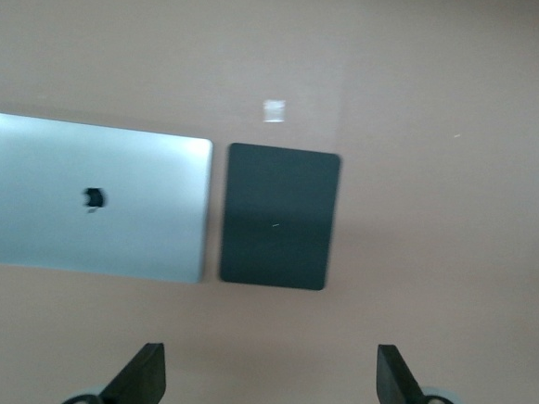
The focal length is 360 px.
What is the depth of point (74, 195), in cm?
49.9
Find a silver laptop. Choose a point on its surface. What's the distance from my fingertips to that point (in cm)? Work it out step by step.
Where the fingertips would meet: at (271, 352), depth ≈ 16.4 cm
Silver laptop: at (100, 199), depth ≈ 50.1 cm
Ahead = object depth - fingertip depth = 50.1 - 16.4 = 33.7 cm
Right of the fingertips ≈ -26.1 cm
Down from the fingertips ≈ -8.7 cm
Straight-line distance = √(ahead² + right² + down²) = √(33.7² + (-26.1)² + (-8.7)²) = 43.5 cm
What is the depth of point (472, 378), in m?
0.591
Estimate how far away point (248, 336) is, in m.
0.561
